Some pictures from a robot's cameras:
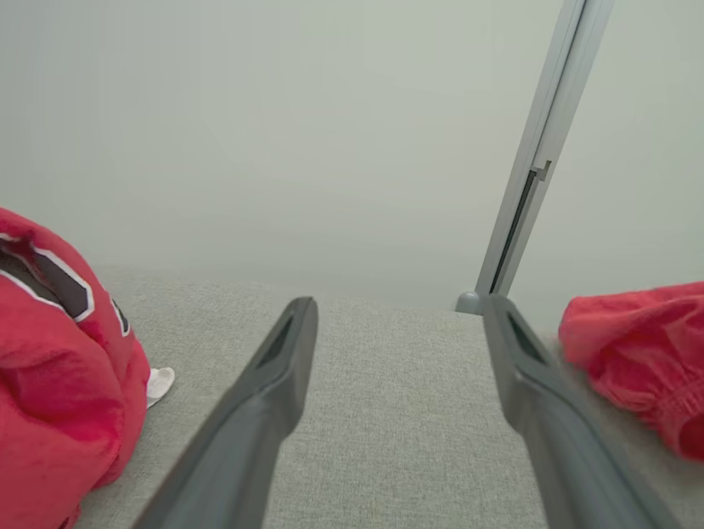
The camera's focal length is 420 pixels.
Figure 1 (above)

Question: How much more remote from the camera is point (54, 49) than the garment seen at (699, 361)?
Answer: 44 cm

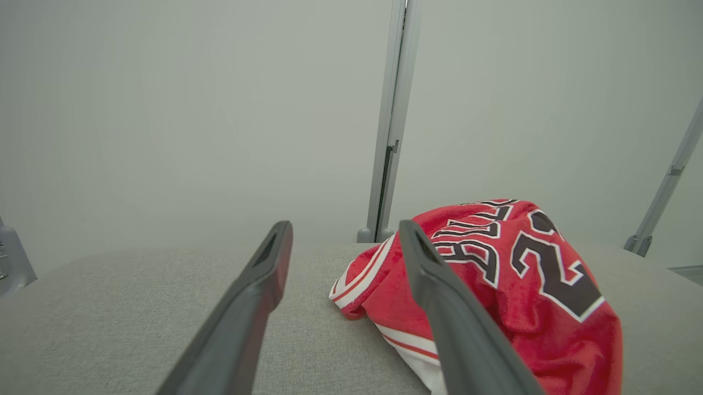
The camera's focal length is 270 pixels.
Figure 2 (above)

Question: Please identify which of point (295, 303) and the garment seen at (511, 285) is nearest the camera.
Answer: The garment seen at (511, 285)

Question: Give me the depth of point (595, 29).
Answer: 67 cm

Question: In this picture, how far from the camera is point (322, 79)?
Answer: 62 cm

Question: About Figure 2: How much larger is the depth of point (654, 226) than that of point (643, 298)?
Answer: 58 cm

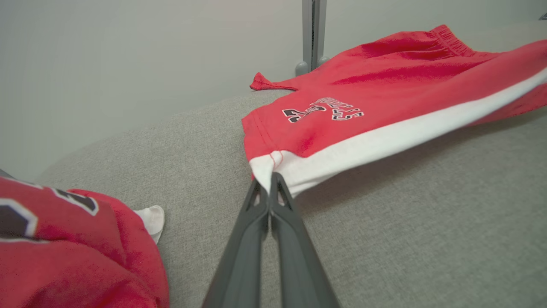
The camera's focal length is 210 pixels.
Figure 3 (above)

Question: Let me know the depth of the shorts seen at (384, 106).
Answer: 19 cm

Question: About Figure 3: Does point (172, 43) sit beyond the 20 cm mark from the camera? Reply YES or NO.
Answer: YES

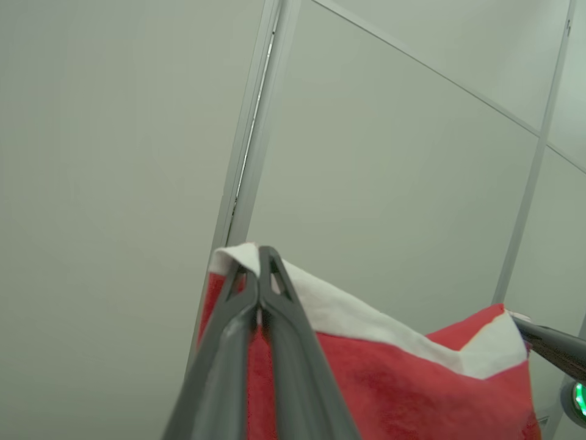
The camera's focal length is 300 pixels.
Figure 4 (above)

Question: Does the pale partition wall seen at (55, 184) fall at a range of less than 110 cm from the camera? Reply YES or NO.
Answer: YES

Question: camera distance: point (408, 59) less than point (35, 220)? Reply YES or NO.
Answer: NO

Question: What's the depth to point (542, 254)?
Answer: 126 cm

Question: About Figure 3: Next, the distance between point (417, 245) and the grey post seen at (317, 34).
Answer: 60 cm

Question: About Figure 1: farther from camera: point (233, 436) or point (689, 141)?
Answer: Point (689, 141)

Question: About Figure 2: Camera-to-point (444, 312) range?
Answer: 7 cm

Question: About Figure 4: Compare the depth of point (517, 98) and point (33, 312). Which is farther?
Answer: Point (517, 98)

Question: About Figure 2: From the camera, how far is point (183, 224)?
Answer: 69 cm

